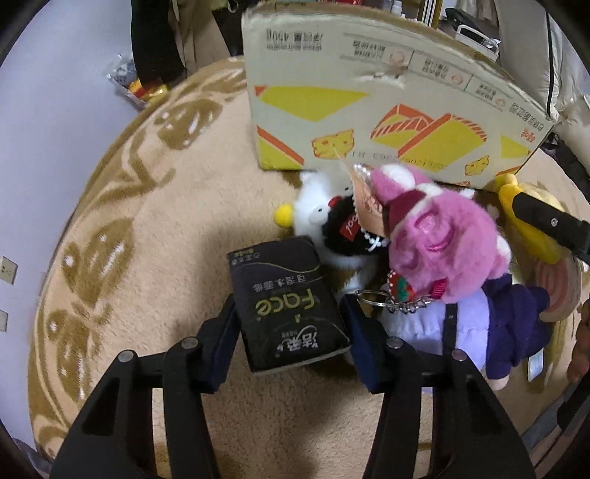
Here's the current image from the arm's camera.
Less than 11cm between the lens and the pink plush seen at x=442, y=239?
yep
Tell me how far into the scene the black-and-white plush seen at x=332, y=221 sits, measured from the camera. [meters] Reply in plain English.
The depth of the black-and-white plush seen at x=332, y=221 is 0.114m.
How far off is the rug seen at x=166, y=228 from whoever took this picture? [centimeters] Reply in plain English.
From where the picture was taken, the rug seen at x=166, y=228 is about 15.3cm away.
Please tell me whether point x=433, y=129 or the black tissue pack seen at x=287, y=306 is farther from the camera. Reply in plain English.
Depth comparison of point x=433, y=129 and the black tissue pack seen at x=287, y=306: the farther is point x=433, y=129.
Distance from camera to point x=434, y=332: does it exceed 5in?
nope
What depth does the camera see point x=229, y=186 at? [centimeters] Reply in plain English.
From the viewpoint of this photo, point x=229, y=186 is 16.5cm away.
